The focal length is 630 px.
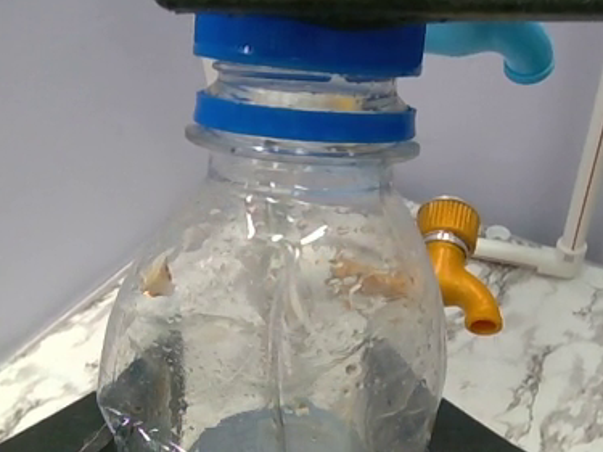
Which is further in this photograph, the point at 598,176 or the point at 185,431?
the point at 598,176

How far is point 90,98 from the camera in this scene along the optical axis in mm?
741

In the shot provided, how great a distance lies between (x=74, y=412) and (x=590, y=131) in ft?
2.14

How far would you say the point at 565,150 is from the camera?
766 millimetres

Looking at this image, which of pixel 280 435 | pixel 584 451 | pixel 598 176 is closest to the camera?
pixel 280 435

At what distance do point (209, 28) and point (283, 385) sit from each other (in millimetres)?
44

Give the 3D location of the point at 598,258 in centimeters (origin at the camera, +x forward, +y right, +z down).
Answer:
(82.1, 39.0, 4.3)

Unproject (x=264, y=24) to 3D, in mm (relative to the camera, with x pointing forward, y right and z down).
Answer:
(73, -4, -23)

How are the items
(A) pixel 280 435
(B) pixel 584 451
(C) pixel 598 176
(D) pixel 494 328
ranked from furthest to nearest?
1. (C) pixel 598 176
2. (B) pixel 584 451
3. (D) pixel 494 328
4. (A) pixel 280 435

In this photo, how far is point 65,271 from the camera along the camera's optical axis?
783mm

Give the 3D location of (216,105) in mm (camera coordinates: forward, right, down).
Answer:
(81, -11, -15)

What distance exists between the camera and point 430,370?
0.288 ft

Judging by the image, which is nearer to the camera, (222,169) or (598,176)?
(222,169)

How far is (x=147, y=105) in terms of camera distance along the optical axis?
814mm

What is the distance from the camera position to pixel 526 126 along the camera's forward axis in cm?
78.0

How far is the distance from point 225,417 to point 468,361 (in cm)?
63.9

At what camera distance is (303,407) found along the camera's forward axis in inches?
3.06

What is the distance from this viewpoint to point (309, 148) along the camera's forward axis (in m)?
0.08

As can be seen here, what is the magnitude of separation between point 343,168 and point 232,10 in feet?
0.08

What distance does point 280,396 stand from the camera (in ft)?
0.26

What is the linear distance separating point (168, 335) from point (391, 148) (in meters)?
0.04

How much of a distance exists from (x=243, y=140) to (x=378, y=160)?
1.8 centimetres

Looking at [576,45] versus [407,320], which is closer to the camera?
[407,320]
